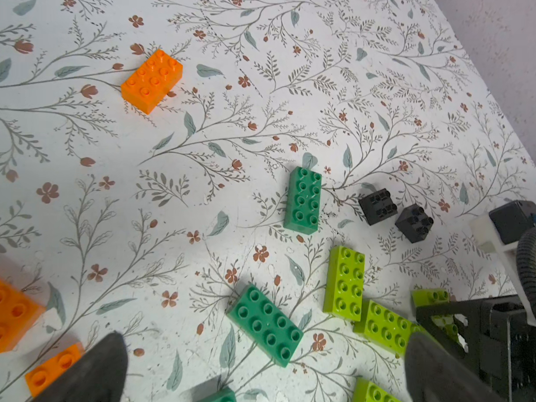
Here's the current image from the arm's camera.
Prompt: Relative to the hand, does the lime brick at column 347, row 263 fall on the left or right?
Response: Right

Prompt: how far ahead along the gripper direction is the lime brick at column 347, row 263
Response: Approx. 17.3 centimeters

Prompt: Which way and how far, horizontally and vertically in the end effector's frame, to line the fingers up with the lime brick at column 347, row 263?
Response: Right by 8.0 centimeters; down by 12.0 centimeters

